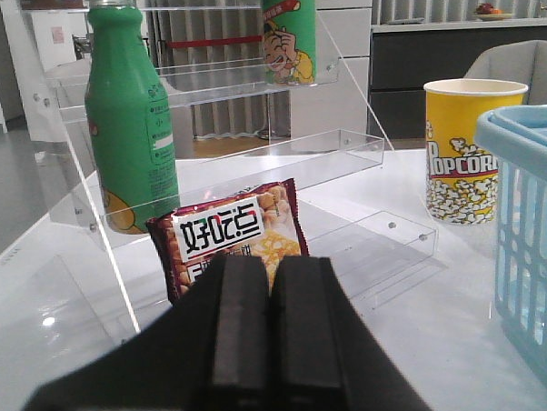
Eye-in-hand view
point (311, 65) range from camera = 0.527 m
point (14, 401) range from camera = 0.349 m
point (44, 340) range from camera = 0.416 m
